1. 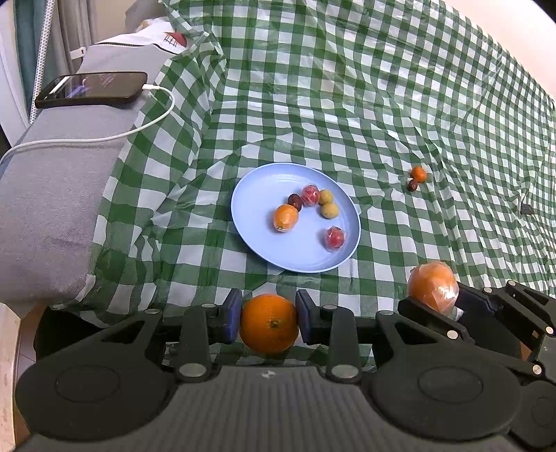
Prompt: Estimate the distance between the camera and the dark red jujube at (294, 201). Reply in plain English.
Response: About 38.9 cm from the camera.

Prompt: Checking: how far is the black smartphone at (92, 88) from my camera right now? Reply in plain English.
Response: I'd say 23.8 cm.

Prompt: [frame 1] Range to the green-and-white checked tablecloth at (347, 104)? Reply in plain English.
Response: Depth: 59.5 cm.

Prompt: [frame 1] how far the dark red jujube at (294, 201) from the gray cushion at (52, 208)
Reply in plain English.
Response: Approximately 32.0 cm.

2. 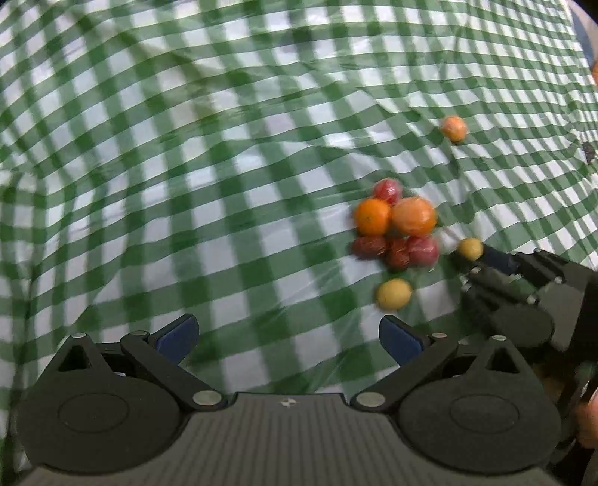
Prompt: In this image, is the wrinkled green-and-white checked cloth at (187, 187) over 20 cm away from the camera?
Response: yes

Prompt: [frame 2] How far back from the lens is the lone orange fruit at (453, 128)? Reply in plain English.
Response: Around 31.4 cm.

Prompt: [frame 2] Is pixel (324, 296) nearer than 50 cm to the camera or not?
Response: yes

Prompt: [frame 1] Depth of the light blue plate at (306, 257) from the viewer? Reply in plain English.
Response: 36.1 cm or so.

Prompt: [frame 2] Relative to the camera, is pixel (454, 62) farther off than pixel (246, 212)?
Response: yes

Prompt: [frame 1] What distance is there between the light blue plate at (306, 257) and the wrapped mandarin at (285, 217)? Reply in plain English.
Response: Estimated: 6.4 cm.

